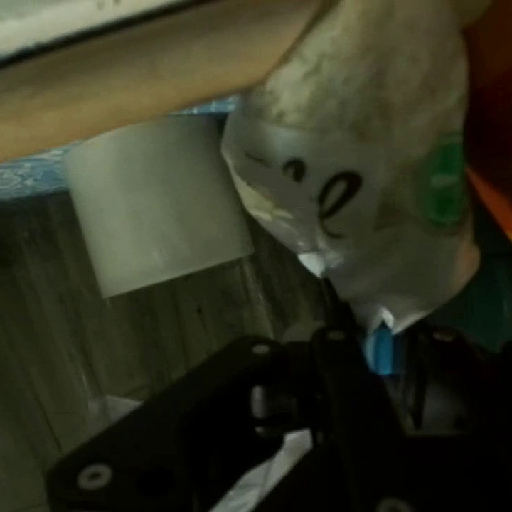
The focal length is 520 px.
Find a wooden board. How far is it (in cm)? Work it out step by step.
Location: (17, 107)
Endpoints: (45, 54), (72, 141)
Size in pixels = sqrt((72 - 45)^2 + (141 - 54)^2) = 91 px
Actual size: about 1.6 cm
Depth = focal length * actual size / size in pixels = 520 * 1.6 / 91 = 9.1 cm
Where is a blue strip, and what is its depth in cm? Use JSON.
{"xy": [383, 351], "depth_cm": 14.1}
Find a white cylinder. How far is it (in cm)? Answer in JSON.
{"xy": [158, 207], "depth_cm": 16.4}
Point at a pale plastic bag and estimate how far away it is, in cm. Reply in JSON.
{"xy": [351, 163], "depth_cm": 11.4}
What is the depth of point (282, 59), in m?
0.099
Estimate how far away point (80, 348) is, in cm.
25.0
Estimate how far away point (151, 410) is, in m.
0.099
